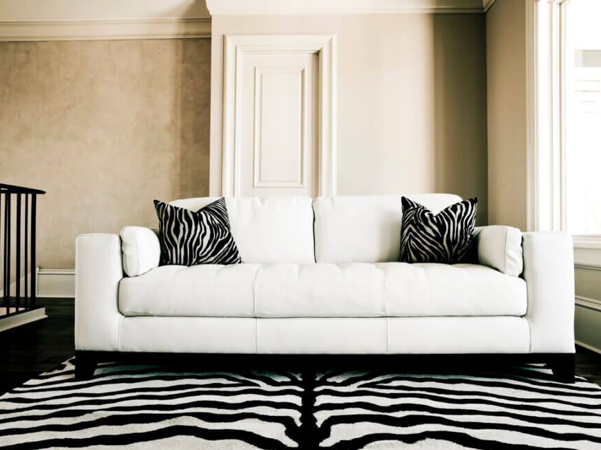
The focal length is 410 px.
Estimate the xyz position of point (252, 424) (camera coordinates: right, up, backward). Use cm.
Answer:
(-15, -61, -125)

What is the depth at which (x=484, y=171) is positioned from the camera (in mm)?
3563

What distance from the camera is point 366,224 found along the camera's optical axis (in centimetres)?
227

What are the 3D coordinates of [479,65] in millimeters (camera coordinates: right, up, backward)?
(1549, 1383, -3577)

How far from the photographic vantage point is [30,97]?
13.6 feet

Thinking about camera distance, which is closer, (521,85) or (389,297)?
(389,297)

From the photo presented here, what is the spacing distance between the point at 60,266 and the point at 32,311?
1223 millimetres

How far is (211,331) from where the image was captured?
5.36 feet

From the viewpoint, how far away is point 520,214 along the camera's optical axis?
294cm

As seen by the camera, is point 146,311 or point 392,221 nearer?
point 146,311

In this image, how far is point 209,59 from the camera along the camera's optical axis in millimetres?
4083

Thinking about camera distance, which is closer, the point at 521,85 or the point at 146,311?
the point at 146,311

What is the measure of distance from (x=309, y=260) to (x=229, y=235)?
46 cm

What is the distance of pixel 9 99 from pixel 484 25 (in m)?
4.57

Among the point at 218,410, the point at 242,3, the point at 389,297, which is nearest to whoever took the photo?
the point at 218,410

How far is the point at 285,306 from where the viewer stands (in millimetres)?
1629

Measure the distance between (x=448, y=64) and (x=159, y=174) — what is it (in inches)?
113

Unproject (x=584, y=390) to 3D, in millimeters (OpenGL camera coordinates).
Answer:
(1067, -621, -1547)

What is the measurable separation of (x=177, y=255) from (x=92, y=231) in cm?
258

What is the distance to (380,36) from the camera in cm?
360

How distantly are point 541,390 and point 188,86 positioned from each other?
12.5 feet

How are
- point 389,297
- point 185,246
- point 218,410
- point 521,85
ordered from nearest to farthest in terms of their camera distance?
point 218,410 → point 389,297 → point 185,246 → point 521,85

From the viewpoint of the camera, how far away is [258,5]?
11.7 feet
